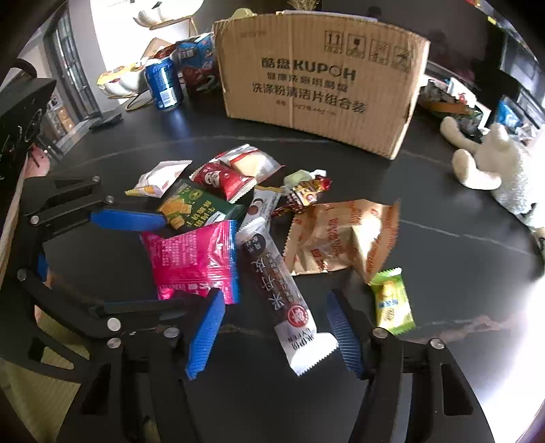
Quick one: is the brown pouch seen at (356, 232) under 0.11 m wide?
Yes
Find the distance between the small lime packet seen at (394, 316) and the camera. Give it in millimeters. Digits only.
119
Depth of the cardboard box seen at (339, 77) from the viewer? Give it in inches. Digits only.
6.1
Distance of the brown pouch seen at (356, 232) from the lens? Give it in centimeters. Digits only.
11.8
